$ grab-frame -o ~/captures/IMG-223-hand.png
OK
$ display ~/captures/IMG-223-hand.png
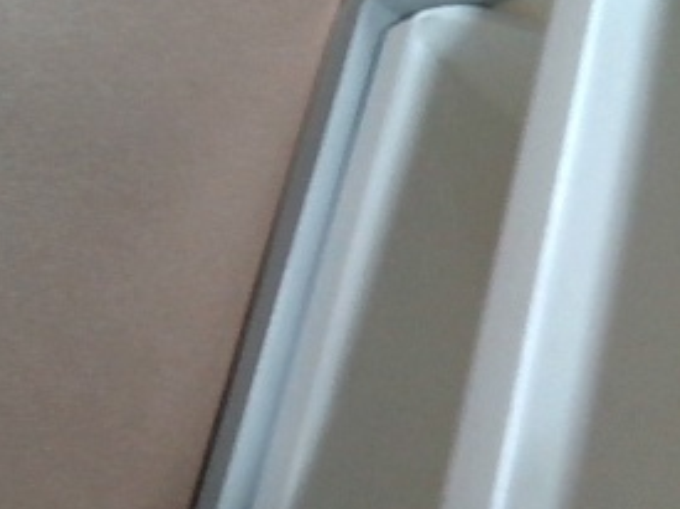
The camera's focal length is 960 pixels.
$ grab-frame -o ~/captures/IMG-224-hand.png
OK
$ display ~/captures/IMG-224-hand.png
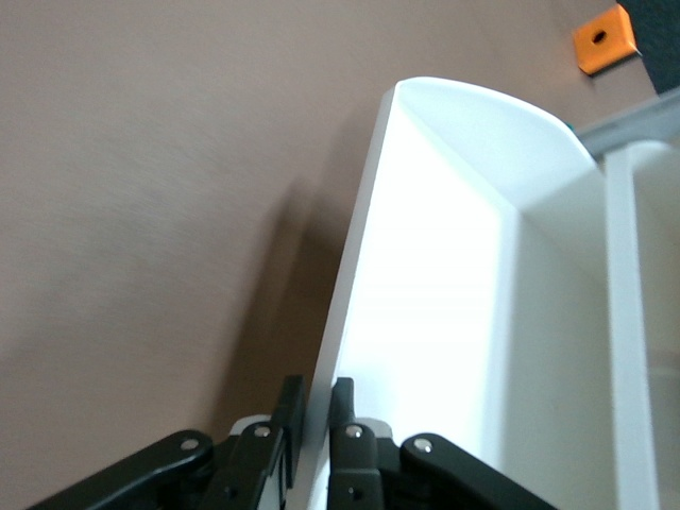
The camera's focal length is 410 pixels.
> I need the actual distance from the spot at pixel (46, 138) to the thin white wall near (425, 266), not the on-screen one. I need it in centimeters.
19 cm
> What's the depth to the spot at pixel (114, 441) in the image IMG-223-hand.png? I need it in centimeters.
Roughly 20 cm from the viewpoint.
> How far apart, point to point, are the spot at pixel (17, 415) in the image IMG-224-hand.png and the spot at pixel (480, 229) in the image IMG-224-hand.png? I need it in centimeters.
That's roughly 24 cm.
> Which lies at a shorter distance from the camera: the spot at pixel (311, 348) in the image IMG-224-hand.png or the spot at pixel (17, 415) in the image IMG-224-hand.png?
That would be the spot at pixel (17, 415) in the image IMG-224-hand.png.
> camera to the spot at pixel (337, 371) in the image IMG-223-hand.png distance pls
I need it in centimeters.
It's about 21 cm away.
